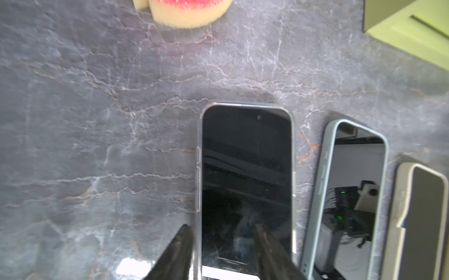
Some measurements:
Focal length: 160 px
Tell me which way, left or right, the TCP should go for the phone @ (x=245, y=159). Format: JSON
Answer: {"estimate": "right"}
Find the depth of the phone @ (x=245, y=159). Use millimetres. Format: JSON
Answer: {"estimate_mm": 117}
